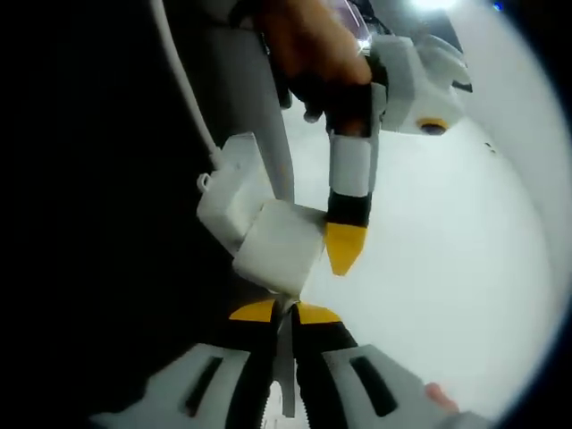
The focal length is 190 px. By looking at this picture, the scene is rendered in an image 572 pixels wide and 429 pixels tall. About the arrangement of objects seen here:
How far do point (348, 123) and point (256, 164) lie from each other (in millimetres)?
87

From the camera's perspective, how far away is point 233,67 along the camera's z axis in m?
0.18

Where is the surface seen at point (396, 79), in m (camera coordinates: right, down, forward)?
(0.059, -0.073, 0.068)

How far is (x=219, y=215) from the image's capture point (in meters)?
0.12

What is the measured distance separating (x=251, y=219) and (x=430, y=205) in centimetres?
79.0

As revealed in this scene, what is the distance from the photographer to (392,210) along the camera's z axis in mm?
646

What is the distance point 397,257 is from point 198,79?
0.67 meters

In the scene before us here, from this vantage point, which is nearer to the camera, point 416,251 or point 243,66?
point 243,66

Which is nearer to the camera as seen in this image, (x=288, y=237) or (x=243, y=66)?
(x=288, y=237)

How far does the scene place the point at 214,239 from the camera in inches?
5.49

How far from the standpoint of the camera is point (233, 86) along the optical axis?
7.33 inches

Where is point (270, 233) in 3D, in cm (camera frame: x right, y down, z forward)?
(-1.1, 1.2, 13.0)

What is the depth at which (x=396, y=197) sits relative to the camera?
67.7 cm

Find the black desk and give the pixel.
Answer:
(89, 268)

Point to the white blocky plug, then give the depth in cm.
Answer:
[279,247], 12.2 cm

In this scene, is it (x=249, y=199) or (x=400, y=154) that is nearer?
(x=249, y=199)

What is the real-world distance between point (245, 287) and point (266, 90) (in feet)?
1.33

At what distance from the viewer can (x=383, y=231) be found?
1.992 ft

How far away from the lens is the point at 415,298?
45.1cm
